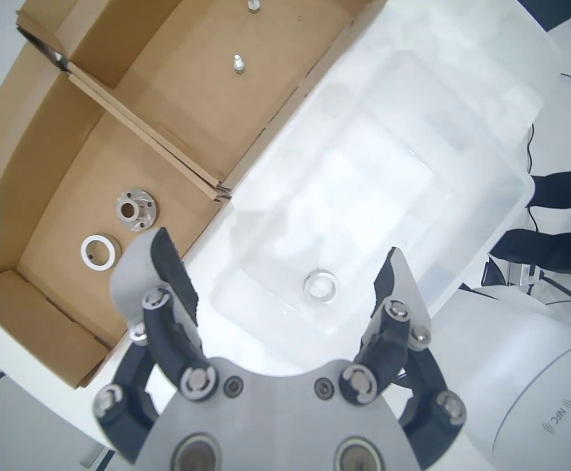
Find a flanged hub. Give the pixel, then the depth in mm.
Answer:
(134,209), 261 mm

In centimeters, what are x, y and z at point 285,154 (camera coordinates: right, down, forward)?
(1.0, -11.0, 27.8)

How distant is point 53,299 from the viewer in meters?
0.300

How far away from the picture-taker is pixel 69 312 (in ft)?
0.994

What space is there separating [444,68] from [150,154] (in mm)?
410

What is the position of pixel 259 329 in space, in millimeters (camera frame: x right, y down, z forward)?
(-28, 134, 310)

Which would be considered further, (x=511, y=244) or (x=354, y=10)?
(x=511, y=244)

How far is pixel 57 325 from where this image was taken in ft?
0.930

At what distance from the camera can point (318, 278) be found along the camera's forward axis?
0.966 ft

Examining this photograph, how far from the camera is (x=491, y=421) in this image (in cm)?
22.1

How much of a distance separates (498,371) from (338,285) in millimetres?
217

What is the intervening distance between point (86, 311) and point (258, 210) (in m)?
0.301

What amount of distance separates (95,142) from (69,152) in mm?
35

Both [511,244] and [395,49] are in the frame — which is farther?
[511,244]

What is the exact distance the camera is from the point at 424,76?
266mm

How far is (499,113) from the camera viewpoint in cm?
27.0

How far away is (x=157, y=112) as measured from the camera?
0.269 meters

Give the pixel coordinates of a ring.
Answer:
(99, 251)

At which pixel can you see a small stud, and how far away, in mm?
(238, 64), 249 mm
